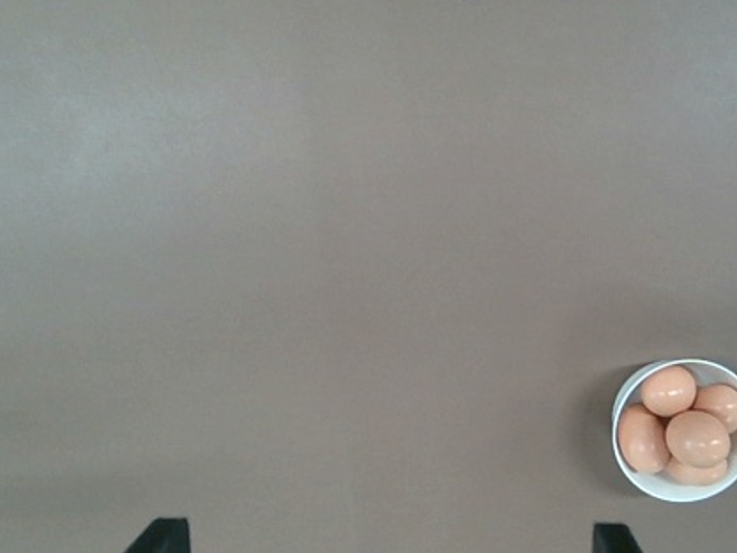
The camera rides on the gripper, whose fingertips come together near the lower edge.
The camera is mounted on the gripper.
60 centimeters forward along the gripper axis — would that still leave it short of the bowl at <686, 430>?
No.
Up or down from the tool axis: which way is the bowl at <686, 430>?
Down.
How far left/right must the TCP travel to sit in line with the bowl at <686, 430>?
Right by 19.9 centimeters.
